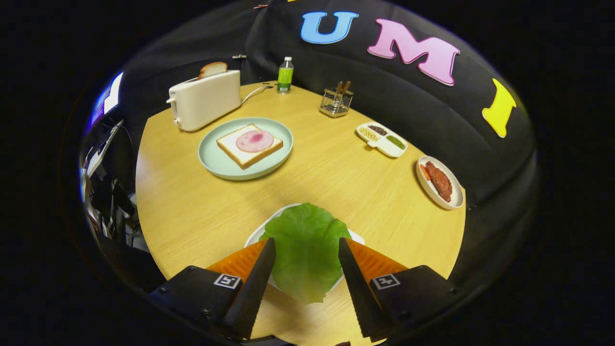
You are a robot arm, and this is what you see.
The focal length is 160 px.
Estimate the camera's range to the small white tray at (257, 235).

18.3 cm

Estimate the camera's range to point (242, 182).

25.5 cm

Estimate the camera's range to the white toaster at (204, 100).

28.0 cm

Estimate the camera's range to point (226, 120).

37.8 cm

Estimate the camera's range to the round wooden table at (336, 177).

30.8 cm

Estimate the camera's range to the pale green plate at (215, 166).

25.2 cm

